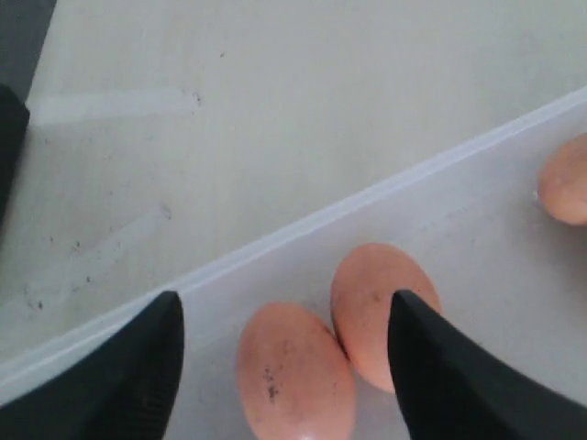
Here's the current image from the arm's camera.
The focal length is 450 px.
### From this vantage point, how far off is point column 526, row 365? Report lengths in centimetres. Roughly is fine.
I'd say 20cm.

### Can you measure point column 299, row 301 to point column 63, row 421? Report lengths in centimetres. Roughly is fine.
It's about 16cm.

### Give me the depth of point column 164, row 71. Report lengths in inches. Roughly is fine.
12in, roughly.

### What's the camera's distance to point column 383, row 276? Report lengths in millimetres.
Roughly 172mm.

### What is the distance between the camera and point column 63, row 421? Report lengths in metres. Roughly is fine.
Point column 63, row 421 sits about 0.06m away.

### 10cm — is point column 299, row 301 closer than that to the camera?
Nope.

